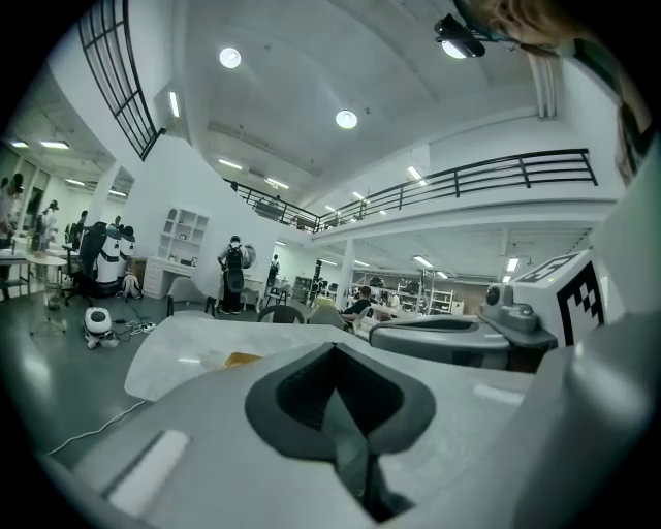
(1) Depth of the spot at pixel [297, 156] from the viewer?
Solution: 530.3 cm.
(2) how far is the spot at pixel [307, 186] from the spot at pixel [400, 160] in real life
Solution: 441.9 cm.
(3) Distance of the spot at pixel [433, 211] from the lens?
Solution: 223.8 cm.
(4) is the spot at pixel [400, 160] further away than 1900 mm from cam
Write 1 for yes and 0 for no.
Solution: 1
